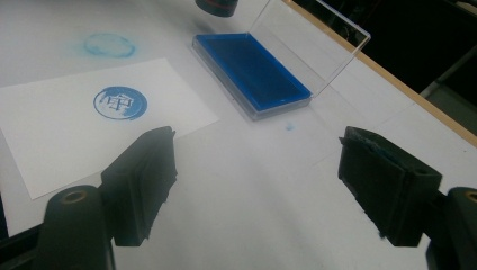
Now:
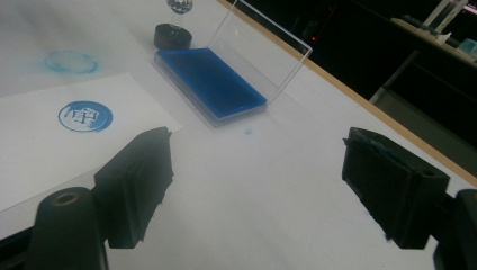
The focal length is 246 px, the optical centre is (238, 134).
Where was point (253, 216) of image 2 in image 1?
[292, 225]
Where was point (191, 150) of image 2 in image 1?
[227, 145]
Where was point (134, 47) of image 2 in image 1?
[172, 31]
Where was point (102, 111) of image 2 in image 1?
[137, 98]
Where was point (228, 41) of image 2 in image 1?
[272, 26]
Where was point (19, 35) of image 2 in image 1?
[63, 17]
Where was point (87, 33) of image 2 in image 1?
[126, 15]
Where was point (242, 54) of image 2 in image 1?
[286, 41]
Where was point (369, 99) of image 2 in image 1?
[417, 95]
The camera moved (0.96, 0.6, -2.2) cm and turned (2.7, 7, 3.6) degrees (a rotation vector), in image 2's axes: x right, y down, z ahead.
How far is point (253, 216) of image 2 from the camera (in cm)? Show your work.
Same point in image 1: (292, 225)
Lens distortion: small
Corrected for the turn = (292, 225) rotated by (-2.7, -7, -3.6) degrees = (268, 234)
Parallax in y = 234 - 216 = 18 px
Pixels from centre = 234 - 134 = 100 px
Depth = (focal length * move down - pixels from centre * move ahead) / parallax = (246 * 0.6 - 100 * (-2.2)) / 18 = (147.6 - (-220)) / 18 = 367.6 / 18 = 20.4 cm
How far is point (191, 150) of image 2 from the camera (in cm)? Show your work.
Same point in image 1: (227, 145)
Lens distortion: small
Corrected for the turn = (227, 145) rotated by (-2.7, -7, -3.6) degrees = (198, 159)
Parallax in y = 159 - 150 = 9 px, too small to triangulate
Depth ≈ 23.7 cm
